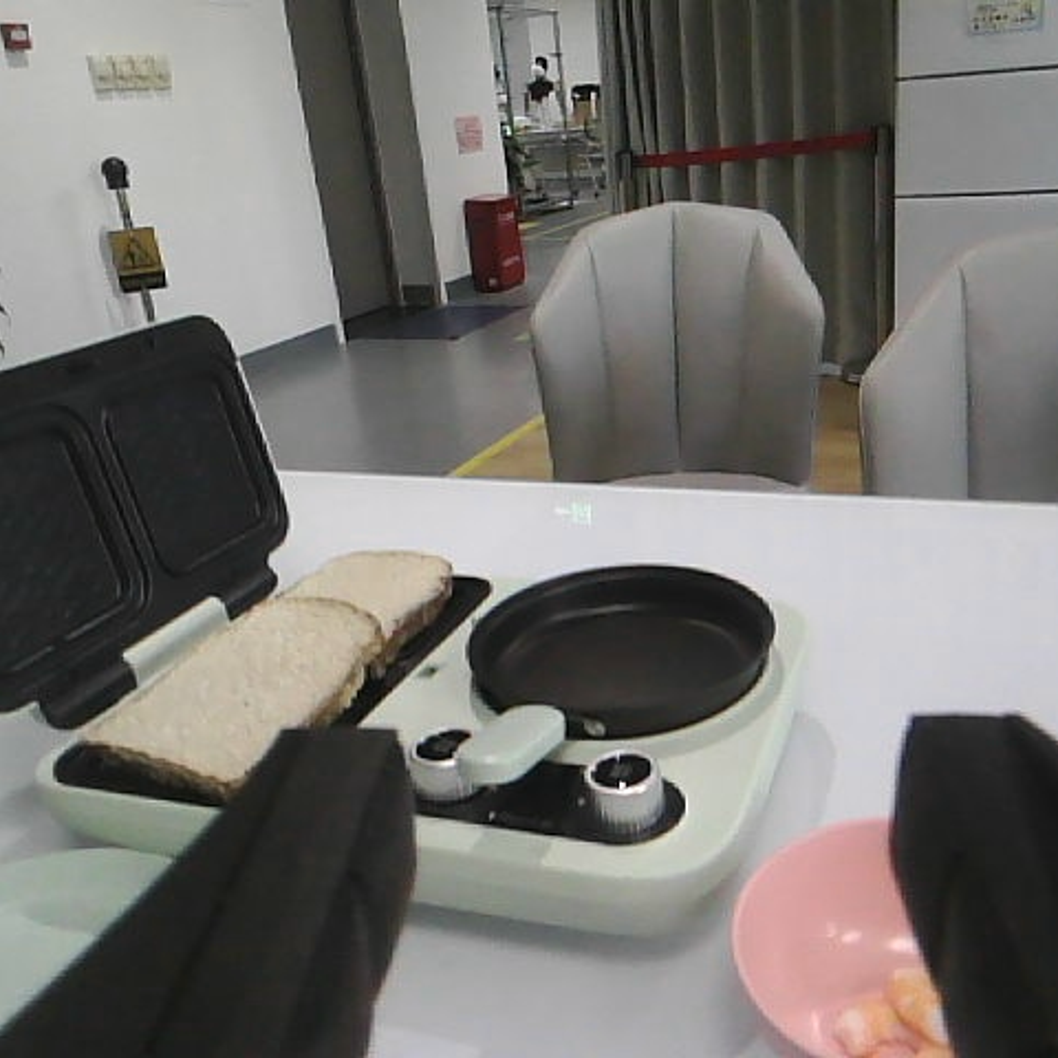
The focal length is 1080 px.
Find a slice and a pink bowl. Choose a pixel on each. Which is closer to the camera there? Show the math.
Slice: pixel (287, 666), depth ~ 56.0 cm
Pink bowl: pixel (821, 931), depth ~ 42.5 cm
Depths: 42.5 < 56.0
Closer to the camera: pink bowl
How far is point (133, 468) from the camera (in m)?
0.628
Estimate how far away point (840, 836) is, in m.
0.433
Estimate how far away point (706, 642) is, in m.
0.596
